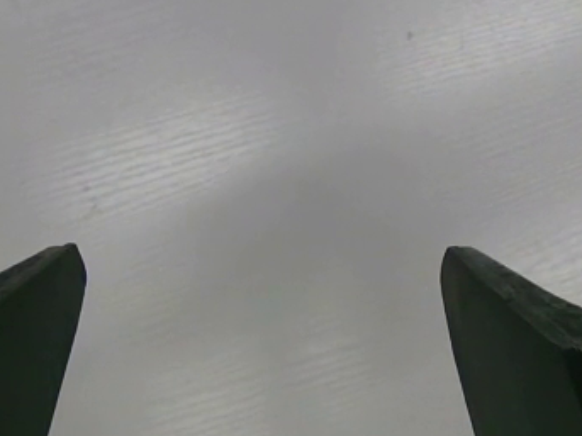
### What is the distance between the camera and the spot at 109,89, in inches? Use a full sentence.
In camera coordinates, the spot at 109,89 has a depth of 13 inches.

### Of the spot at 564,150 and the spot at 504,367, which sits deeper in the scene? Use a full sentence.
Looking at the spot at 564,150 and the spot at 504,367, the one further back is the spot at 564,150.

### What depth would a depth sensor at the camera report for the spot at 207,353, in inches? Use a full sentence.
From the viewpoint of this photo, the spot at 207,353 is 14 inches away.

